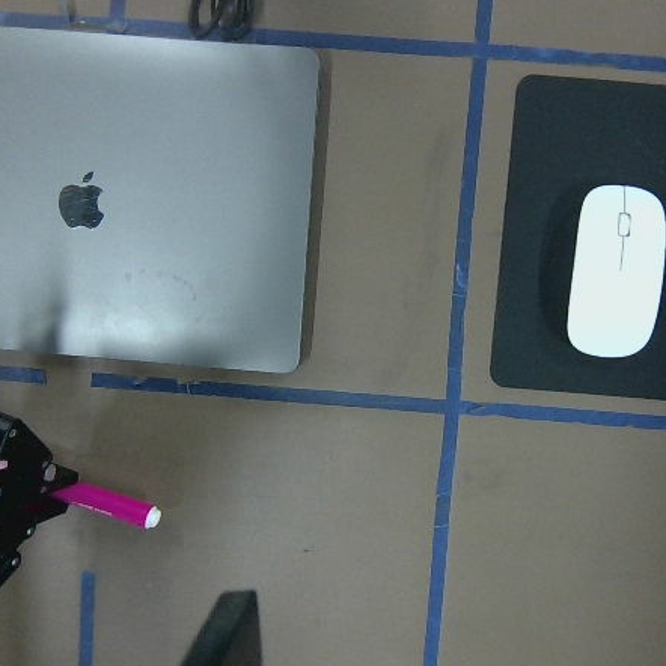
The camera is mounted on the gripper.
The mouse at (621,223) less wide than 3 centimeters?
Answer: No
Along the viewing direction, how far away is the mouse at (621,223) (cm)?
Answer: That's 45.1 centimeters.
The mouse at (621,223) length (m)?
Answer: around 0.113 meters
